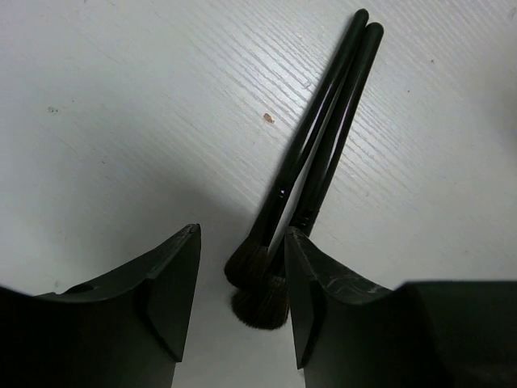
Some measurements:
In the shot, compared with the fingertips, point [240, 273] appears lower.
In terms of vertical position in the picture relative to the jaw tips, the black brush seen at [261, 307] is further down.
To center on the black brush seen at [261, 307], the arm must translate right.
